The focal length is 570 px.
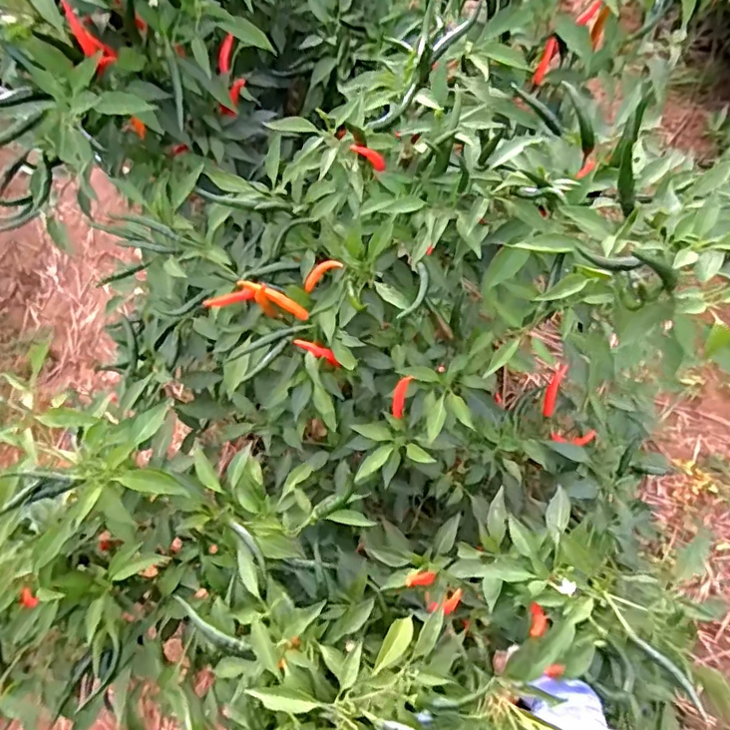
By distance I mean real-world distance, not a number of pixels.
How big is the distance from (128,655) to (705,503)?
1104 mm

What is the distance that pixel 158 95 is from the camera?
1.988ft

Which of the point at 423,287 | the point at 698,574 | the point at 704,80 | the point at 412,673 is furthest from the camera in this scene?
the point at 704,80

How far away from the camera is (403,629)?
42.2 centimetres

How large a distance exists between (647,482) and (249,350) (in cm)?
100.6

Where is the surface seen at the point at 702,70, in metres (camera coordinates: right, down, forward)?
(0.950, -0.829, 1.599)

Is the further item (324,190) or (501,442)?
(501,442)

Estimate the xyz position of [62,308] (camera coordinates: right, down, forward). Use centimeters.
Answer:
(-75.9, -14.1, 142.5)

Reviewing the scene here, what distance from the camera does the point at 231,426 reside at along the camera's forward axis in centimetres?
61.8

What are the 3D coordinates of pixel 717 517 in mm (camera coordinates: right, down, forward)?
(708, 305, 1142)

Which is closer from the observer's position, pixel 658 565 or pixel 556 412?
pixel 556 412

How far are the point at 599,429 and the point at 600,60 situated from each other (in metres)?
0.424

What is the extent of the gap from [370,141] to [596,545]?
0.470m

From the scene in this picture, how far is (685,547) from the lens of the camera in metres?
1.133

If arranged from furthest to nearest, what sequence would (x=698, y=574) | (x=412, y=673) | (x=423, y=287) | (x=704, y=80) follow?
1. (x=704, y=80)
2. (x=698, y=574)
3. (x=423, y=287)
4. (x=412, y=673)

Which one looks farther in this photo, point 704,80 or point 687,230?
point 704,80

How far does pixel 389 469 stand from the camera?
0.544m

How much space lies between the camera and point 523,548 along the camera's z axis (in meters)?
0.456

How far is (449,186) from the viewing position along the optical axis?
0.494m

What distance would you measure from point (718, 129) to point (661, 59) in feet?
3.088

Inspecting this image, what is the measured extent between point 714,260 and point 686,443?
38.27 inches

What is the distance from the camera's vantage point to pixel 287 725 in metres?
0.436

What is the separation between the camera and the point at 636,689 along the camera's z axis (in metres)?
0.574
